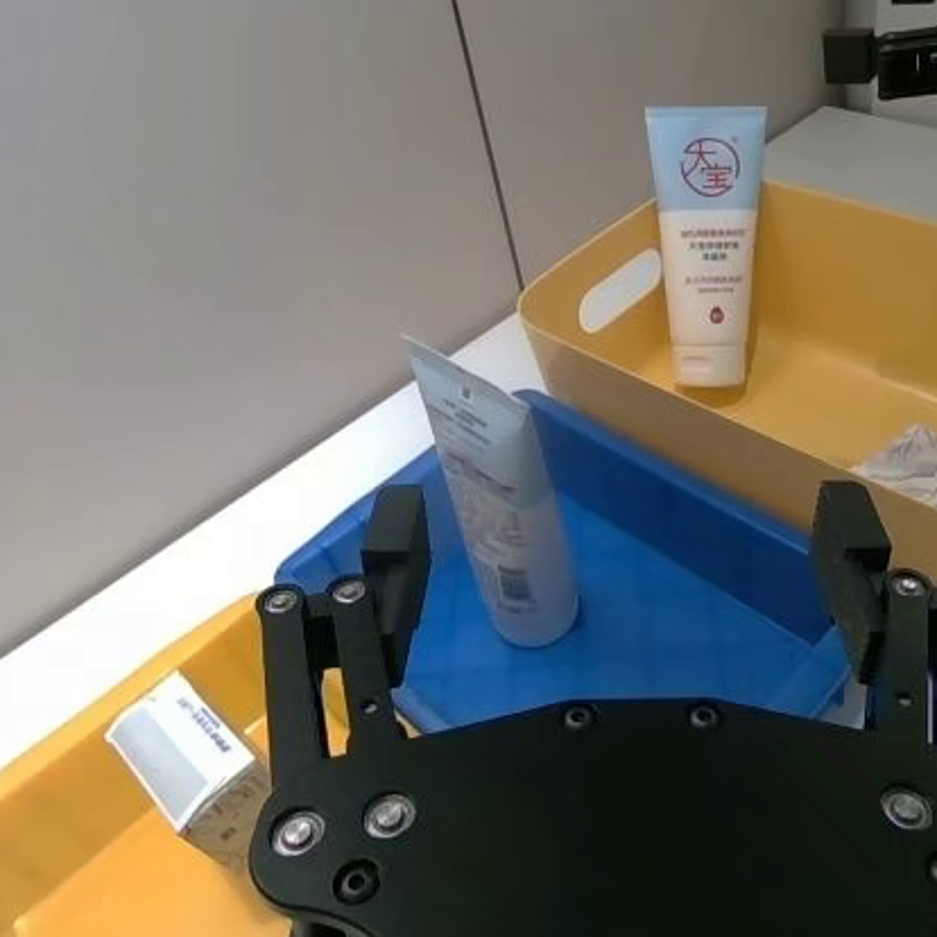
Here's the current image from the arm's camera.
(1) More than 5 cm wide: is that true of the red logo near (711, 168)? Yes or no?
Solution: no
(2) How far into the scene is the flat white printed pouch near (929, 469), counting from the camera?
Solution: 50.8 cm
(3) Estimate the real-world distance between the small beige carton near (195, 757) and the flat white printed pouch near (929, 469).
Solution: 39.9 cm
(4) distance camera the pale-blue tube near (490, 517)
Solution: 40.1 cm
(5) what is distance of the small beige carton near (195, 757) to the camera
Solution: 29.3 cm
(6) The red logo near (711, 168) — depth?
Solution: 50.0 cm
